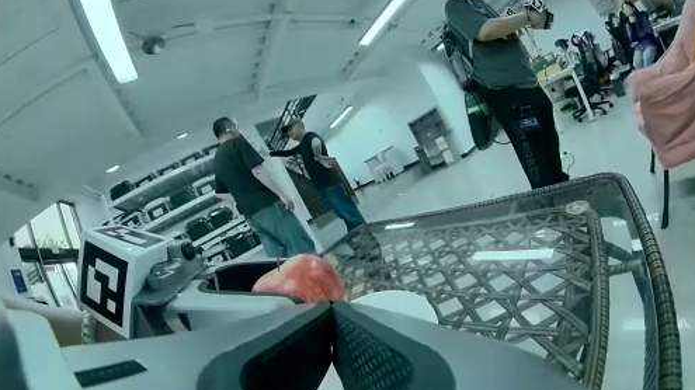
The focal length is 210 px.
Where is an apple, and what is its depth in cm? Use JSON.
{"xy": [299, 278], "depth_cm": 15.7}
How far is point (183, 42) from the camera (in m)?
1.695
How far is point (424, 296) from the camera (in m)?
0.232
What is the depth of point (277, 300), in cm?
13.0
